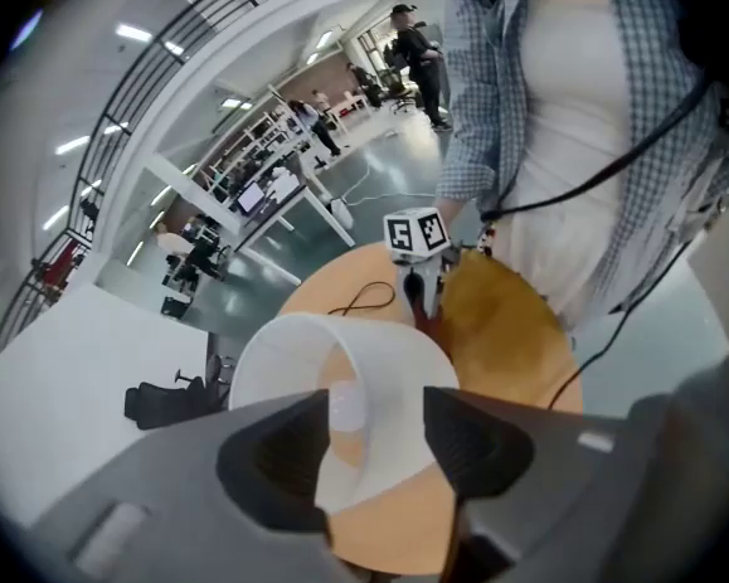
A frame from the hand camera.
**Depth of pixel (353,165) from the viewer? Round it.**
8 feet

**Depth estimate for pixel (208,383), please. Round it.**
5 feet

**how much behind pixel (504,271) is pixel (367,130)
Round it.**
9 feet

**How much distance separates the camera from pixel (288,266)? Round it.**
7 feet

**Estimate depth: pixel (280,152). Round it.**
8 feet

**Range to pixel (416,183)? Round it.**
6 feet

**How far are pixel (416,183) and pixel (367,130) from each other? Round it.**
8 feet

